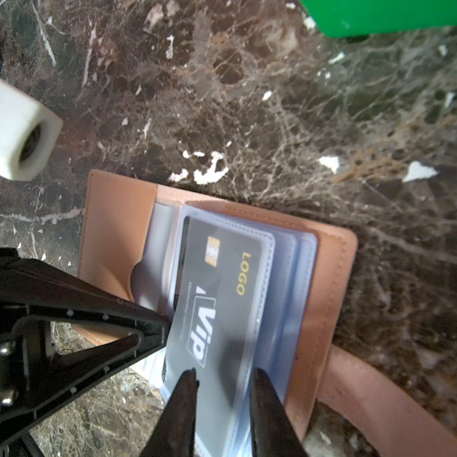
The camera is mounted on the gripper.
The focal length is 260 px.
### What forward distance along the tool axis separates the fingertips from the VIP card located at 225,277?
0.025 m

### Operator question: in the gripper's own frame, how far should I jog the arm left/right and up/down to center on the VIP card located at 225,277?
right 0.003 m, up 0.027 m

